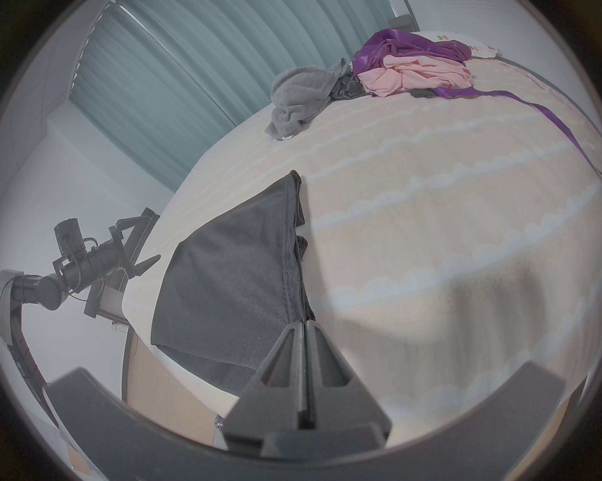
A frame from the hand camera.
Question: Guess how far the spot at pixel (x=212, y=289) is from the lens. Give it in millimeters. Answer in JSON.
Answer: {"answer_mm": 168}

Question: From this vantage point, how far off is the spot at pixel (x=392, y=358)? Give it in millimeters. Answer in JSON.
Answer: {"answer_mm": 77}

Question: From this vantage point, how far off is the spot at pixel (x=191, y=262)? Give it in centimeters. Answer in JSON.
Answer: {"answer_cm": 22.9}

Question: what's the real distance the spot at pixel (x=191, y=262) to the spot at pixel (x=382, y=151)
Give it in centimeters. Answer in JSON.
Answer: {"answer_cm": 31.1}

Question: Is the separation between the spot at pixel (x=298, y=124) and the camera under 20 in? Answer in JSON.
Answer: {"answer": true}

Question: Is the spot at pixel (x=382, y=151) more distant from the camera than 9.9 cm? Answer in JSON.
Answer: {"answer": true}

